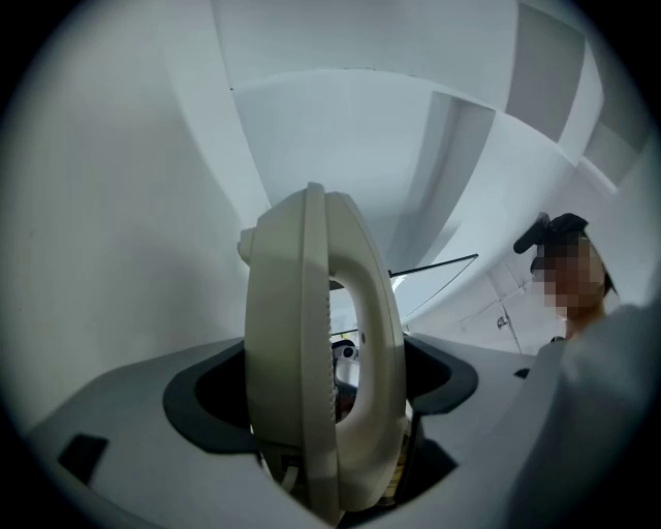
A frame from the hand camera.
est. distance the surface at (288, 269) to the surface at (388, 210) ... 75.6 cm.
the surface at (376, 270) depth estimate ... 7.9 cm.
far object the surface at (443, 323) vs the surface at (388, 210) ... The surface at (443, 323).
extra camera distance the surface at (458, 271) compared to the surface at (288, 269) ... 69.1 cm.
